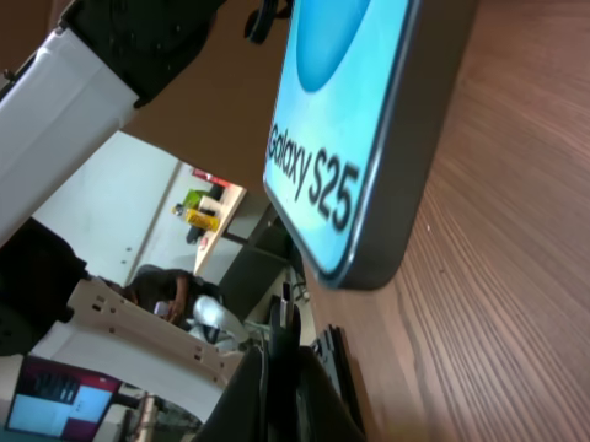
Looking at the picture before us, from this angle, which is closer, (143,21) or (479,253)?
(143,21)

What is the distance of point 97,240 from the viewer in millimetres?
2902

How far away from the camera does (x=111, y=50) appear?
8.38 inches

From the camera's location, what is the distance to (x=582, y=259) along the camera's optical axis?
1.040ft

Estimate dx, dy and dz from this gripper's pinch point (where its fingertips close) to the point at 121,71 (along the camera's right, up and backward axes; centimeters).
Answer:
(-9.5, 11.9, -12.6)

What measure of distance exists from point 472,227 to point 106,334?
0.375m

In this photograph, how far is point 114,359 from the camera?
1.138 feet

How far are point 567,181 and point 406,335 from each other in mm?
226

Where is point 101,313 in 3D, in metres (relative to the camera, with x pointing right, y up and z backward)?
(-0.168, -0.081, -0.339)

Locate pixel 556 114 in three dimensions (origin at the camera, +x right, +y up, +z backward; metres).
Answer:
(0.253, 0.103, -0.391)

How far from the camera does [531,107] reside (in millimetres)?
420

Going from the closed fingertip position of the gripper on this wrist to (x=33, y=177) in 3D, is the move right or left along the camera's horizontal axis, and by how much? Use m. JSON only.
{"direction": "left", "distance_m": 0.165}

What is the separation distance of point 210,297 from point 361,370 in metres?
2.032

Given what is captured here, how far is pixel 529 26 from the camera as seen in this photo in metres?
0.471

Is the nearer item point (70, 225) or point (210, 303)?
point (210, 303)

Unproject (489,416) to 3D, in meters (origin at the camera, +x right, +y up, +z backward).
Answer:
(0.163, -0.164, -0.336)

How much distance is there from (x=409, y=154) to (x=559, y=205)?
0.373m

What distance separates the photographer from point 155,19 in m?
0.204

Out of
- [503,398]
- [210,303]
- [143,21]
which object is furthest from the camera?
[210,303]

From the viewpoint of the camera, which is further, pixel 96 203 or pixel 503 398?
pixel 96 203

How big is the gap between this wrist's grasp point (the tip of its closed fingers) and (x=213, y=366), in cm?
33.4

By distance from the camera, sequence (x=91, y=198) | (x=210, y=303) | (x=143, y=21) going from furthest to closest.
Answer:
(x=91, y=198) > (x=210, y=303) > (x=143, y=21)

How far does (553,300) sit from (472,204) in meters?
0.146

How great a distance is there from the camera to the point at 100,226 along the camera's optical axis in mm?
2850

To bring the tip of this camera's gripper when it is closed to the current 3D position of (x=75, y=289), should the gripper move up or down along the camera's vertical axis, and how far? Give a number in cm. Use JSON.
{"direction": "down", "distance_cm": 2.4}

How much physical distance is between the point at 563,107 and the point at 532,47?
11.0 cm

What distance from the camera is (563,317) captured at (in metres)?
0.313
